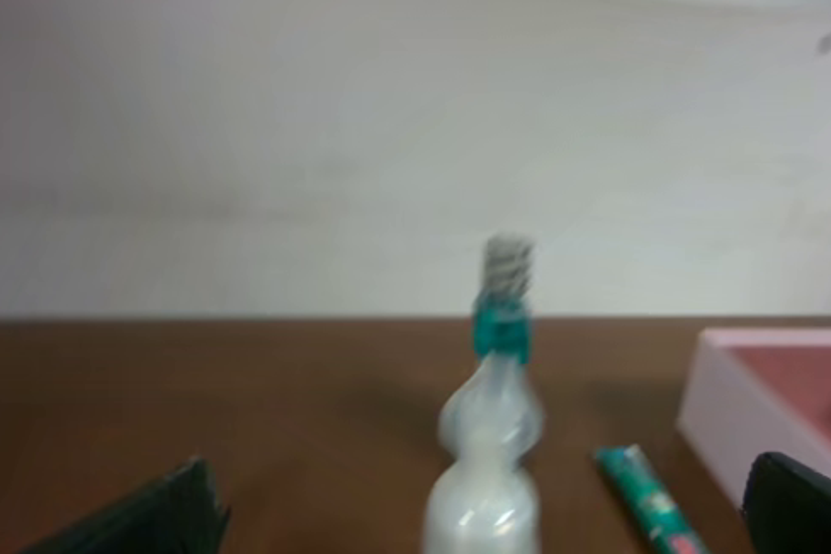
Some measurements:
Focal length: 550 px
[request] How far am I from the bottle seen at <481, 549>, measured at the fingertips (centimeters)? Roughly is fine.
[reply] 12
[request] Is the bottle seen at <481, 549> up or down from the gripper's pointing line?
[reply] down
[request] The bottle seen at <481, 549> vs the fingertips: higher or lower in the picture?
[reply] lower
